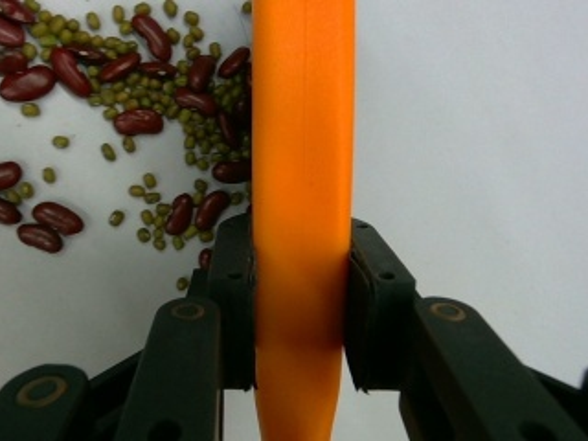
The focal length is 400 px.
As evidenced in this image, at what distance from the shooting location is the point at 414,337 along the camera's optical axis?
71 mm

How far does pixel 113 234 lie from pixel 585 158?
0.258 m

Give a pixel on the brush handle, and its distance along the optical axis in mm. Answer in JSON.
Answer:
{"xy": [302, 184], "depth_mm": 80}

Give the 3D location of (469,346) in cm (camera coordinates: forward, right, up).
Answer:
(6.2, 2.6, -1.9)

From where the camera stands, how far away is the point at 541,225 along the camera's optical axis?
232 millimetres

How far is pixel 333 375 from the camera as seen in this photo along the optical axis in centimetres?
8.8

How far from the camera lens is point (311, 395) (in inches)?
3.40

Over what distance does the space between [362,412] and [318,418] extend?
111 millimetres

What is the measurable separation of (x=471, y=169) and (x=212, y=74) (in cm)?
13.5

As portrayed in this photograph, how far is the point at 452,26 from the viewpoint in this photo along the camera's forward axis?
191 mm

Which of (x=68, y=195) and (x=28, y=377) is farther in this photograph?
(x=68, y=195)

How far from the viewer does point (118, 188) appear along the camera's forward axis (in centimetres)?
13.1

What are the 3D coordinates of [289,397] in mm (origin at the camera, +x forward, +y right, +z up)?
(86, -1, -38)

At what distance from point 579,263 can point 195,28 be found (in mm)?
250

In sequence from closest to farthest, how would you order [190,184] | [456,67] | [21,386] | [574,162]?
[21,386]
[190,184]
[456,67]
[574,162]

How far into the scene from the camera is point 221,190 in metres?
0.147

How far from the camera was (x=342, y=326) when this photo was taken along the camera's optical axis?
87 millimetres

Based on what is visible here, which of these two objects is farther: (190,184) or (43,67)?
(190,184)
